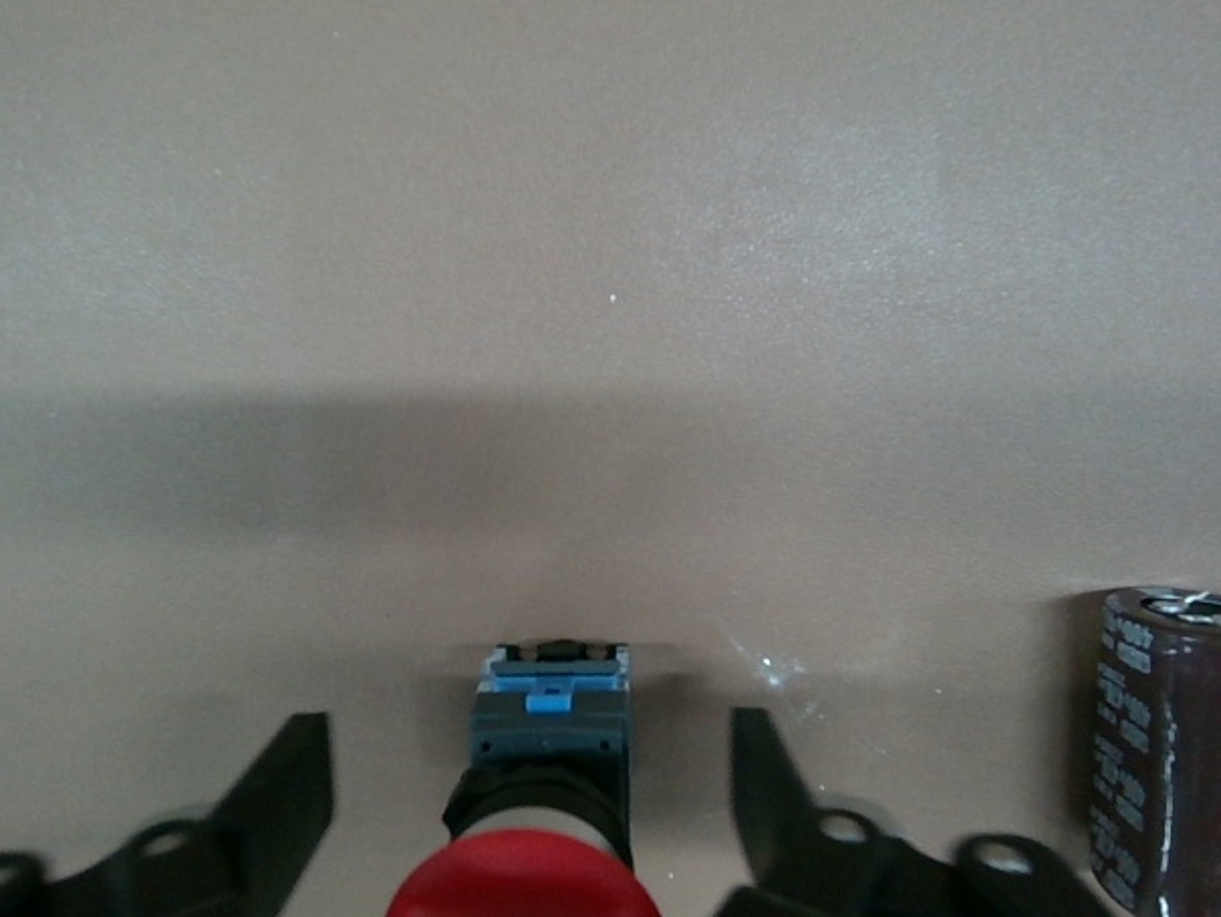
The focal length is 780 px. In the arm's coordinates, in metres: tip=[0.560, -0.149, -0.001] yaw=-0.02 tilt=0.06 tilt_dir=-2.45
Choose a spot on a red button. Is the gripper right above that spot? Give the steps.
Red button: at (538, 845)
Spot straight below the gripper: (542, 696)
Offset right in the image ~ 0.007 m
Offset up in the image ~ 0.013 m, ignoring height (the point only appears below the landing spot because of the viewpoint)
Image right, in the arm's axes = (cos(yaw), sin(yaw)) = (cos(-0.02), sin(-0.02)) = (1.000, -0.020)
Image up, in the arm's axes = (-sin(yaw), cos(yaw)) = (0.020, 1.000)
Move = offset right * image right + offset up * image up = 0.007 * (1.000, -0.020) + 0.013 * (0.020, 1.000) = (0.007, 0.013) m
New position = tip + move = (0.560, -0.149) + (0.007, 0.013) = (0.567, -0.136) m
Length of the move = sqrt(0.007**2 + 0.013**2) = 0.015 m
Lined up (within 0.02 m)? 0.015 < 0.02, so yes
